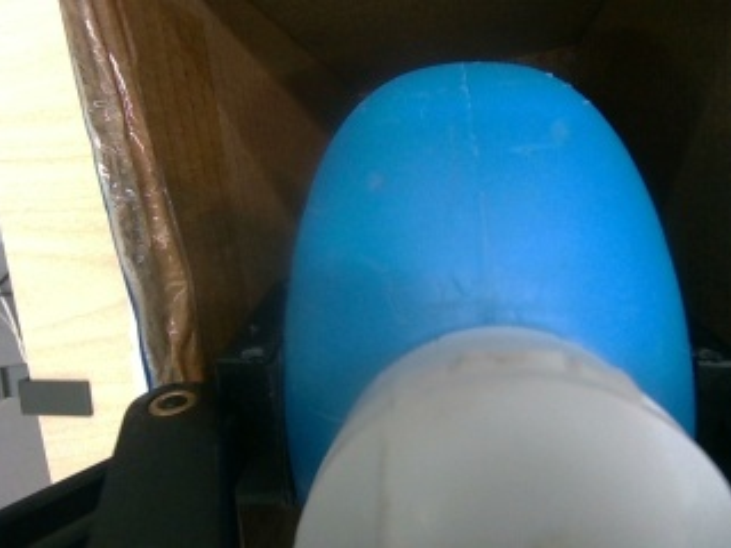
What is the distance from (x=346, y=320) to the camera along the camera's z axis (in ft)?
0.248

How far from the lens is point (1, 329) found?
1.123 metres

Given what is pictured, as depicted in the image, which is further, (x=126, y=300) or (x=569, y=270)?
(x=126, y=300)

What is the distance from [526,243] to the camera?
7.2 centimetres

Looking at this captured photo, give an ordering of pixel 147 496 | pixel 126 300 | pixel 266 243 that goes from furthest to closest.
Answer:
pixel 126 300 → pixel 266 243 → pixel 147 496

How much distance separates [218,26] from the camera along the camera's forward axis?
0.098 m

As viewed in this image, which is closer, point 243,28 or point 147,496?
point 147,496

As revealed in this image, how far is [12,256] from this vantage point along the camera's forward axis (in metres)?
0.298

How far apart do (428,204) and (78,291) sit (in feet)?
0.896

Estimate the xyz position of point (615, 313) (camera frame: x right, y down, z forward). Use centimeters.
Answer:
(3.7, 0.6, 7.0)

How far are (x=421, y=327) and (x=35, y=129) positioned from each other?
0.293m

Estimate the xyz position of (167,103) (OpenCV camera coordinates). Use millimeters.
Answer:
(-30, -26, 79)

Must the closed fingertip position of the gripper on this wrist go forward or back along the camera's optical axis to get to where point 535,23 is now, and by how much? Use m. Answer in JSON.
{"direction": "forward", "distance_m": 0.042}

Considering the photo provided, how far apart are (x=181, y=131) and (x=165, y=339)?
0.108 ft

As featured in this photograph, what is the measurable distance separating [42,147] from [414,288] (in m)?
0.286

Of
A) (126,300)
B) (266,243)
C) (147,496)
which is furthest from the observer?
(126,300)

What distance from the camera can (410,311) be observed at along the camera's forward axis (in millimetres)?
72

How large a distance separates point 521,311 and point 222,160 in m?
0.059

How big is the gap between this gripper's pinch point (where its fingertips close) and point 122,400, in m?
0.248

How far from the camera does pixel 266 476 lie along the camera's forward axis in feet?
0.270

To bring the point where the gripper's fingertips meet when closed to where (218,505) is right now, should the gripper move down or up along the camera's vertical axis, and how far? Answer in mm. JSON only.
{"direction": "down", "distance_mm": 19}

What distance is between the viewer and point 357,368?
74 millimetres

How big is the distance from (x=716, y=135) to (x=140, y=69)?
0.098 metres

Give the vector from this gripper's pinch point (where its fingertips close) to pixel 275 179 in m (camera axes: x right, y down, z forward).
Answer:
(-0.040, -0.029, 0.002)

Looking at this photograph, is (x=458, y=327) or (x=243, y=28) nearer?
(x=458, y=327)

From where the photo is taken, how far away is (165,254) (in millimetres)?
74

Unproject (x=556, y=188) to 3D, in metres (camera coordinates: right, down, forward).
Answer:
(0.029, -0.013, 0.074)
